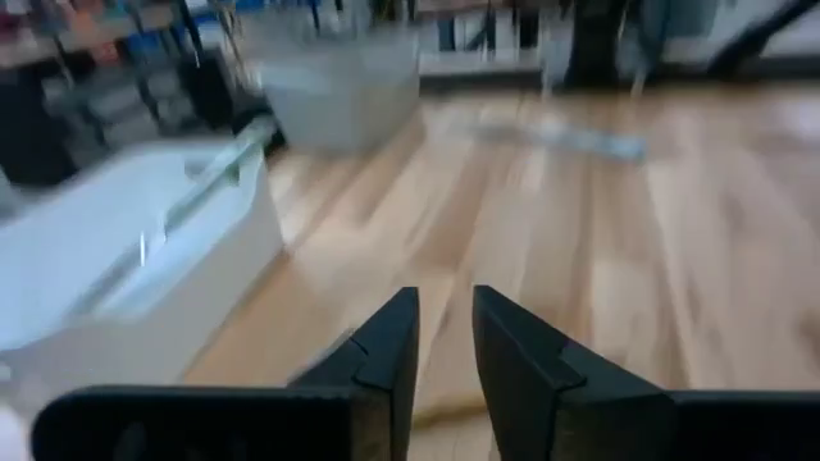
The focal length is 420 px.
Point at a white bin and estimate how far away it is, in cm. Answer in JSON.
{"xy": [342, 87], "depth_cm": 44.3}
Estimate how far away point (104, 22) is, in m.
2.910
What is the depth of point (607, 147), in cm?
41.0
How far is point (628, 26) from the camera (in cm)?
51.0
